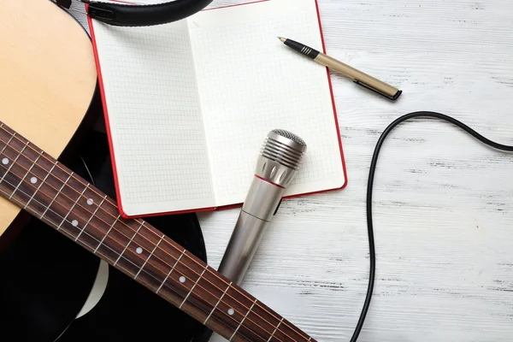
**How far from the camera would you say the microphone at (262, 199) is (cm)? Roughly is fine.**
68cm

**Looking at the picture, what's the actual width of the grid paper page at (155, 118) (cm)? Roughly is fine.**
9cm

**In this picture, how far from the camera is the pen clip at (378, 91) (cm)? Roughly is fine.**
73cm

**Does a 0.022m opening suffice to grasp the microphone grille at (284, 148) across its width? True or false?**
False

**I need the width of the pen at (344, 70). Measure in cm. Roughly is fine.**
1cm

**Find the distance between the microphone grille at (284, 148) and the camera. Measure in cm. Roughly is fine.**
66cm

